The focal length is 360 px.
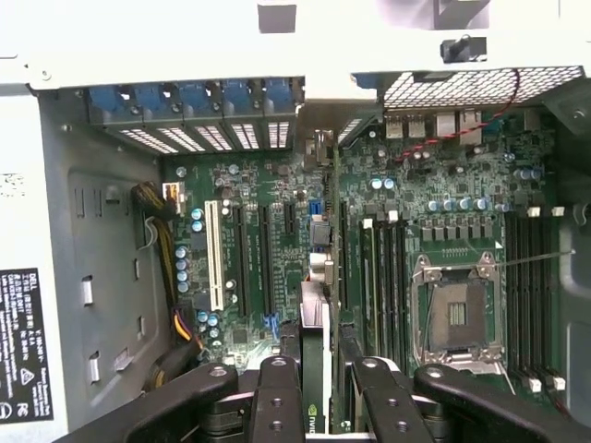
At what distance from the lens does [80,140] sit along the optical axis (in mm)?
176

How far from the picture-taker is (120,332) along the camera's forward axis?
0.21 m

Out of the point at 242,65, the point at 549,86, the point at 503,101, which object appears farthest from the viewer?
the point at 503,101

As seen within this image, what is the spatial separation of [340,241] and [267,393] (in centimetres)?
21.1

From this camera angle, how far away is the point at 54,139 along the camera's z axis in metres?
0.15

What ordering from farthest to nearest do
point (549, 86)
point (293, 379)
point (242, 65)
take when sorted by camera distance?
point (549, 86), point (242, 65), point (293, 379)

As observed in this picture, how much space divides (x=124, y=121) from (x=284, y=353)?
0.461 feet

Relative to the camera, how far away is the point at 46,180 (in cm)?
14.9

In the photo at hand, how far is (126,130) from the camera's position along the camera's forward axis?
0.20 metres

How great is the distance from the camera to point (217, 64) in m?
0.14

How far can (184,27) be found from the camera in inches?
11.84

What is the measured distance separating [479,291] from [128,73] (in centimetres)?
29.6

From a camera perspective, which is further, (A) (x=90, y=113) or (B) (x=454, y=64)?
(A) (x=90, y=113)

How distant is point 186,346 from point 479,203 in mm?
249

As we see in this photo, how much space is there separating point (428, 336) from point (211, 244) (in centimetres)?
19.4

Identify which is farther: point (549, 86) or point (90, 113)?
point (549, 86)

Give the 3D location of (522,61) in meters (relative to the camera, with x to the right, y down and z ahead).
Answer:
(0.095, -0.068, 0.149)

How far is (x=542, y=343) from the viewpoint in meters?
0.31

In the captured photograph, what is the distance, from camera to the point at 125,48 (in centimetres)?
14.0

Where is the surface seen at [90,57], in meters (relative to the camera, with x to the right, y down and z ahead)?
(-0.079, -0.065, 0.140)

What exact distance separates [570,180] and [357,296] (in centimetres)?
19.7

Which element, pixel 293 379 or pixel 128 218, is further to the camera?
pixel 128 218

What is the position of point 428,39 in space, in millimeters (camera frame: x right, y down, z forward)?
(55, -76, 146)
